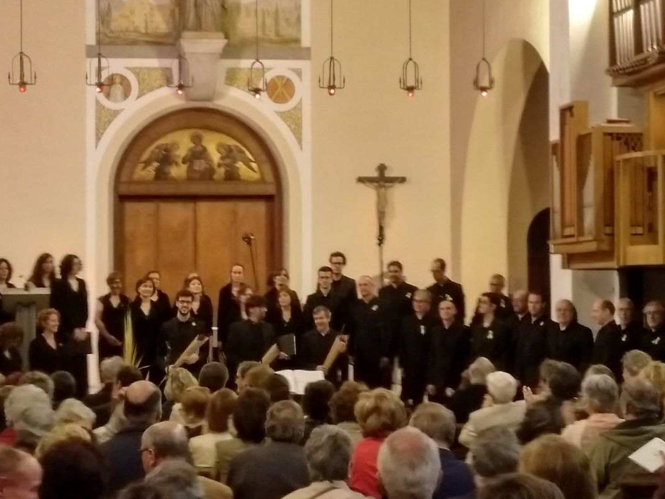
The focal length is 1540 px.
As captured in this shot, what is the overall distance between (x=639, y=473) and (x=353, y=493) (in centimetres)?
136

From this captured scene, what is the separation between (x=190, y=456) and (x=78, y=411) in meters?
1.45

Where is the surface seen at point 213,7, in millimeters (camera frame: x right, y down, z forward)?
(-1415, -2884, 18378)

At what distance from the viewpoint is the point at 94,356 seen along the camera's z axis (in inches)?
703

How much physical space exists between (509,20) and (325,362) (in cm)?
556

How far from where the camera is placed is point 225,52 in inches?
738

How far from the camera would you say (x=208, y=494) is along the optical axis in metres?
4.70

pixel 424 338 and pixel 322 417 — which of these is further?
pixel 424 338

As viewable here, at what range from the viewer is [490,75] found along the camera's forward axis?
17.3 m

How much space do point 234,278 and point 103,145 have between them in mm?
4029

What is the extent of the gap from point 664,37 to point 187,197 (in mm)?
7995

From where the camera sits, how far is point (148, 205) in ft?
62.1

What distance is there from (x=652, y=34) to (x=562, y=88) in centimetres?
151

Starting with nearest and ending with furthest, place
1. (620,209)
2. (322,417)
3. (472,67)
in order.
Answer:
1. (322,417)
2. (620,209)
3. (472,67)

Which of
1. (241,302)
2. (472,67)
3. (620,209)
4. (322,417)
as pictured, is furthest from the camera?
(472,67)

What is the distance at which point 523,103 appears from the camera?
60.5 feet

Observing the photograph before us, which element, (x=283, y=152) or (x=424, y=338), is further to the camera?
(x=283, y=152)

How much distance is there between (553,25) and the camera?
14.6 m

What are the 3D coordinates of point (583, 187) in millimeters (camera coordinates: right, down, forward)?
(2131, -531, 13214)

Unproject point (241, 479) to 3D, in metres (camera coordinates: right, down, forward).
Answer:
(-0.37, 0.94, 6.33)

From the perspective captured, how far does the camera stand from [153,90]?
18605 mm

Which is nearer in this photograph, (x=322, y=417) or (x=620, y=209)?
(x=322, y=417)

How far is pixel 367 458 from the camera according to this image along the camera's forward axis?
19.9 ft
